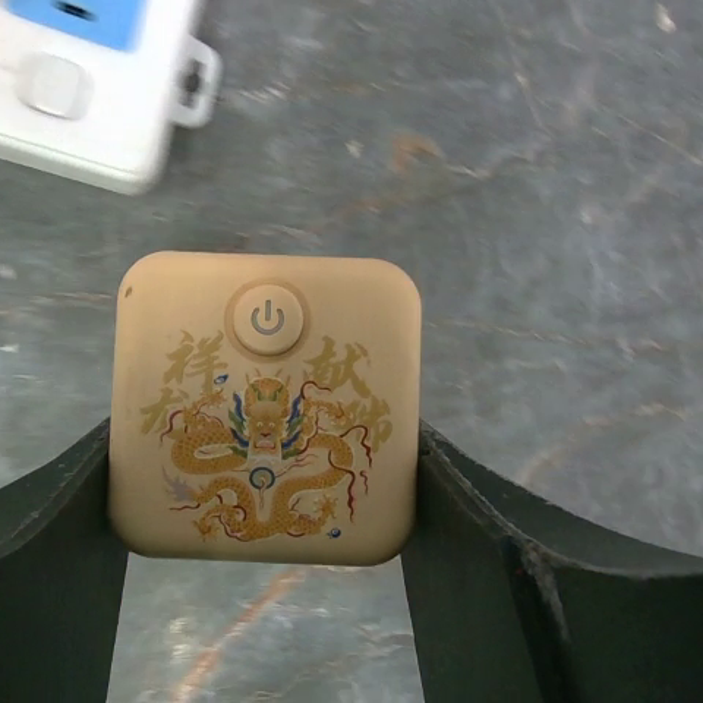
- After turning the picture upside down, would the white power strip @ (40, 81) end up nearer the bottom edge than the beige dragon adapter?
(A) yes
(B) no
- A
- Which direction, left or right as seen in the image, should the beige dragon adapter be nudged to get it closer to the white power strip?
(A) right
(B) left
- B
- Which of the beige dragon adapter or the white power strip leaves more empty space between itself and the top of the image?
(A) the white power strip
(B) the beige dragon adapter
- B
- Turn the photo upside down with a half-turn. Is the white power strip then to the right or left of the beige dragon adapter?
(A) right
(B) left
- A
